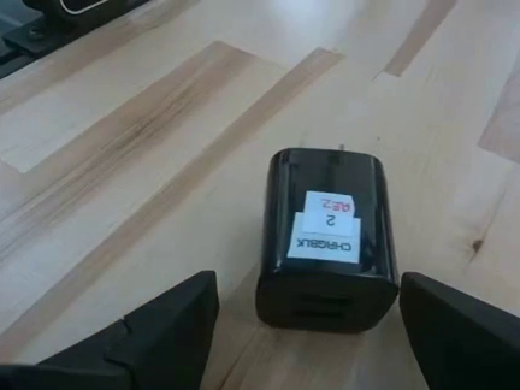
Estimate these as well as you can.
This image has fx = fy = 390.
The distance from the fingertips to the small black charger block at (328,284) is 1 in.
